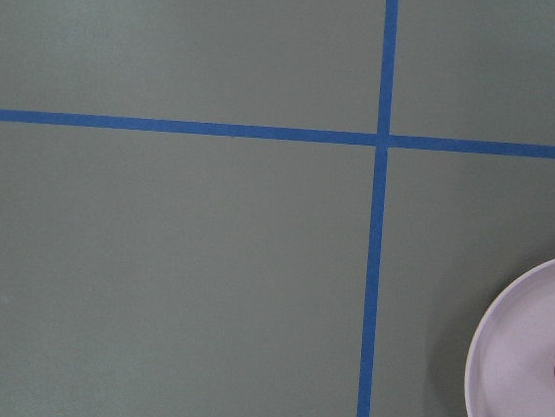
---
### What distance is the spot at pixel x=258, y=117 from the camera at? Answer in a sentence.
The estimated depth of the spot at pixel x=258, y=117 from the camera is 38 cm.

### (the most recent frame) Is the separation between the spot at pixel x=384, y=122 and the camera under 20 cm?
No.

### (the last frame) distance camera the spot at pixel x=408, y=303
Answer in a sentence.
The spot at pixel x=408, y=303 lies at roughly 37 cm from the camera.

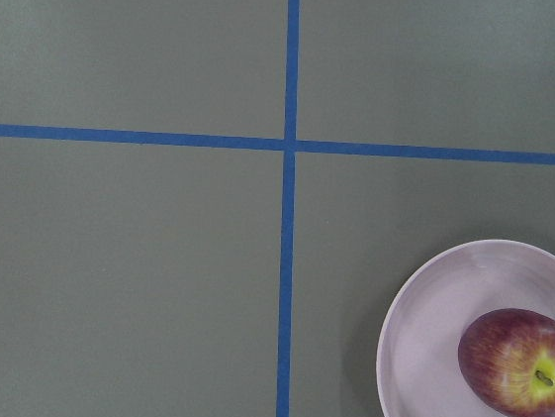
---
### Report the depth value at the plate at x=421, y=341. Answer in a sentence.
The camera sees the plate at x=421, y=341 at a depth of 38 cm.

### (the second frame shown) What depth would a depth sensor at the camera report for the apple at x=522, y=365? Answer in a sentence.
The depth of the apple at x=522, y=365 is 31 cm.

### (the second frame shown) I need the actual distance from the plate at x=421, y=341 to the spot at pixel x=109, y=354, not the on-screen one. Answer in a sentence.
The straight-line distance between the plate at x=421, y=341 and the spot at pixel x=109, y=354 is 25 cm.

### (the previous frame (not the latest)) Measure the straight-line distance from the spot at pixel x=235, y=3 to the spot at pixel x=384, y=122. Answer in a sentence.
A straight line from the spot at pixel x=235, y=3 to the spot at pixel x=384, y=122 would be 16 cm long.

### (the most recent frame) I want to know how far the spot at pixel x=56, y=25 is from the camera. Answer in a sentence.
Looking through the camera, the spot at pixel x=56, y=25 is about 38 cm away.

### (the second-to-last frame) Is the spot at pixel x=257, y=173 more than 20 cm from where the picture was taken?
Yes.

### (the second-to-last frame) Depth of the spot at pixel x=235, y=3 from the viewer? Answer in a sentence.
The depth of the spot at pixel x=235, y=3 is 38 cm.

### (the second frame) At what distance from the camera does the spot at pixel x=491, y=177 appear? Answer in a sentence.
Relative to the camera, the spot at pixel x=491, y=177 sits at a depth of 40 cm.

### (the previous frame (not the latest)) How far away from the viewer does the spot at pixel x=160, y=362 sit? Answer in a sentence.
Seen from the camera, the spot at pixel x=160, y=362 lies at a depth of 38 cm.

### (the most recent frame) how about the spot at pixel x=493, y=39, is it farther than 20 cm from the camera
Yes.

